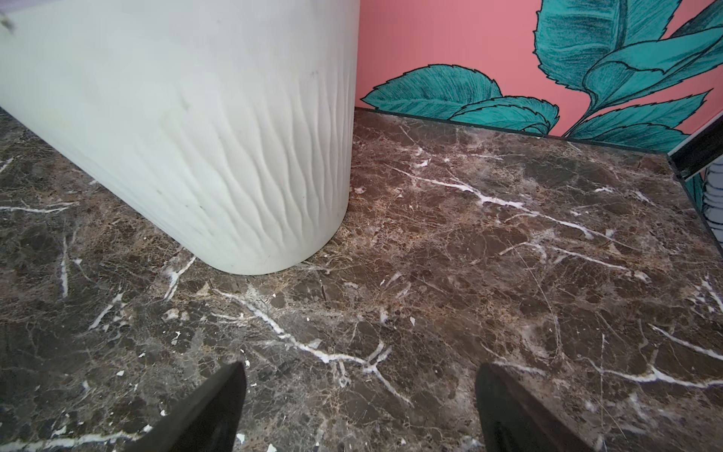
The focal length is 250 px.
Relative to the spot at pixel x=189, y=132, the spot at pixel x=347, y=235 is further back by 0.189 meters.
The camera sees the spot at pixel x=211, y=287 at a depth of 0.281 meters.
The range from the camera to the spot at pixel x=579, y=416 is 0.224 meters.
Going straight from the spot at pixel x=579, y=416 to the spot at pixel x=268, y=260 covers 0.317 meters.
